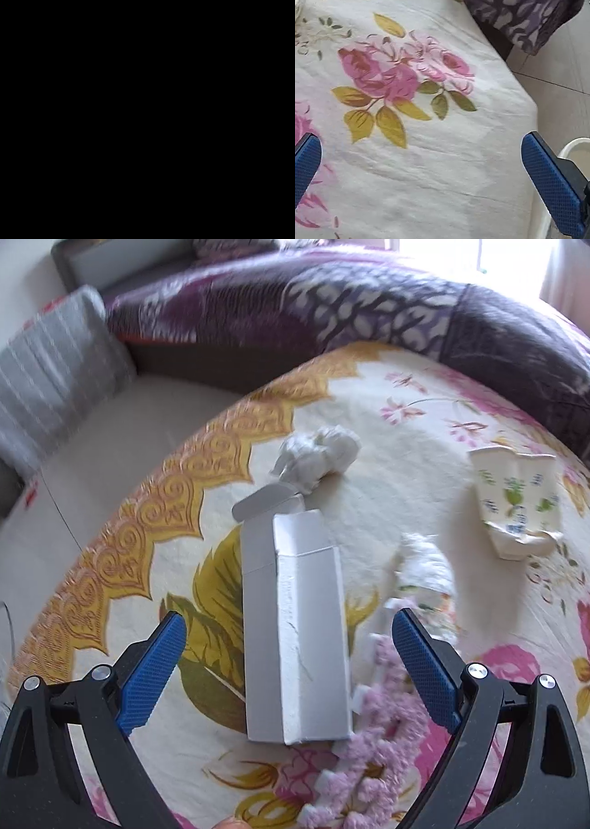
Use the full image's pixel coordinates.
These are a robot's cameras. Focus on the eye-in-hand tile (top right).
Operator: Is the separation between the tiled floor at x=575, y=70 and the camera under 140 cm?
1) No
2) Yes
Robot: 2)
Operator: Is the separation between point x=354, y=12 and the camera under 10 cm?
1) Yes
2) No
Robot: 2)
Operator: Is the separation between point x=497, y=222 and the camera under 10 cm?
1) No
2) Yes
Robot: 1)
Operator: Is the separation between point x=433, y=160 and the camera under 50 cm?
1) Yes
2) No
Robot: 1)
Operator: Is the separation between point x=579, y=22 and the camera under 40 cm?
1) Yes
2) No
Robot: 2)
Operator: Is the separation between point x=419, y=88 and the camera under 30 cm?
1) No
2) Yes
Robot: 2)
